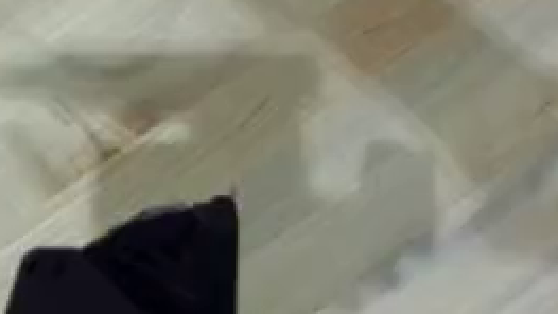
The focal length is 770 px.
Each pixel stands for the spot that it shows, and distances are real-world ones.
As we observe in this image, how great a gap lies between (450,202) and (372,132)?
0.06 m

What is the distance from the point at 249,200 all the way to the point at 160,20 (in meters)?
0.11

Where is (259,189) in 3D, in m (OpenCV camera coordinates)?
(-0.011, 0.019, 0.443)

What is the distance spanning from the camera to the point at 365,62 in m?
0.45

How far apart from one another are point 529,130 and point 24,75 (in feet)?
0.97

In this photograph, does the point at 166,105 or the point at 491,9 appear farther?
the point at 491,9

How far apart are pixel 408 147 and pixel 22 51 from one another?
0.23 meters

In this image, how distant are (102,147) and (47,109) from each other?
0.121ft

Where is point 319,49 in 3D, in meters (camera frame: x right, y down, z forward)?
(0.023, -0.062, 0.448)

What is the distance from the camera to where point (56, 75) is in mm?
423

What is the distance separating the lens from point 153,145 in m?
0.43

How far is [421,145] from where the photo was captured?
0.46 metres

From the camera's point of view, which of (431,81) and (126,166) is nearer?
(126,166)

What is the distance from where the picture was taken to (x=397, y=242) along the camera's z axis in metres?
0.46

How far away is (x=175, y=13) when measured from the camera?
0.43 m

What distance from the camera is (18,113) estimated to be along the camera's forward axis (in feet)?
1.38

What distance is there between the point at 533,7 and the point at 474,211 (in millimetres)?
126

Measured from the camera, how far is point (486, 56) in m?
0.47

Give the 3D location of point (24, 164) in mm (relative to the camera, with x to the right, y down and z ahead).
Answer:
(-141, 4, 421)

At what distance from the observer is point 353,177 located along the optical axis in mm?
453
